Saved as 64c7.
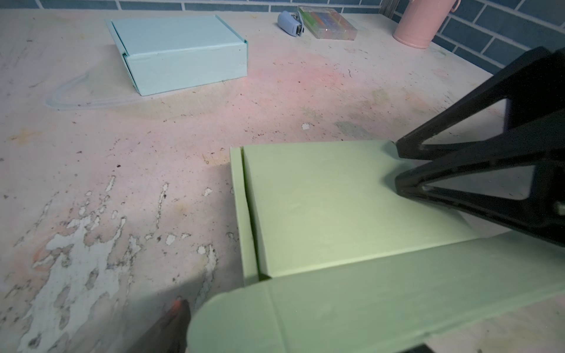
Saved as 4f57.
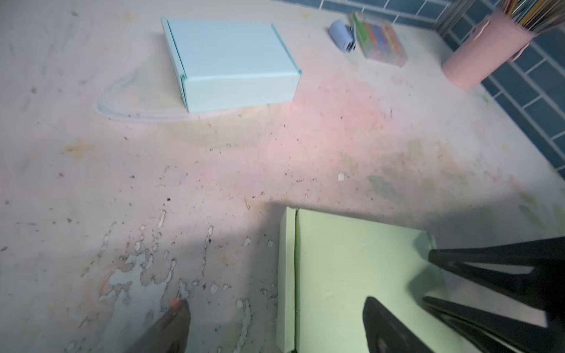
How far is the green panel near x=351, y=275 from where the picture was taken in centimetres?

16.3

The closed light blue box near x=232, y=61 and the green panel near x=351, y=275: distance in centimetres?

25.5

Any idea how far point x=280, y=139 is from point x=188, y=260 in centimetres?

17.3

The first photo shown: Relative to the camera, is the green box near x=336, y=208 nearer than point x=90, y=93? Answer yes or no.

Yes

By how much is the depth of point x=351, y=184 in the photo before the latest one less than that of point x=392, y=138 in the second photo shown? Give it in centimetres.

18.6

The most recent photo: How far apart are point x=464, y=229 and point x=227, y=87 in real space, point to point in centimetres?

37.4

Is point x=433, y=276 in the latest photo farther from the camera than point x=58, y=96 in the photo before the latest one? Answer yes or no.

No

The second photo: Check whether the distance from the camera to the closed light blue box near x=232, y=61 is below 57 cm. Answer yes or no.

Yes

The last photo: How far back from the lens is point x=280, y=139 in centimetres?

26.5

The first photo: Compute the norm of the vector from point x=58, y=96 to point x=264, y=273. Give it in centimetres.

31.5

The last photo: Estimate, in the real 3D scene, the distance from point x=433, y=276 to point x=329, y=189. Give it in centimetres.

12.8

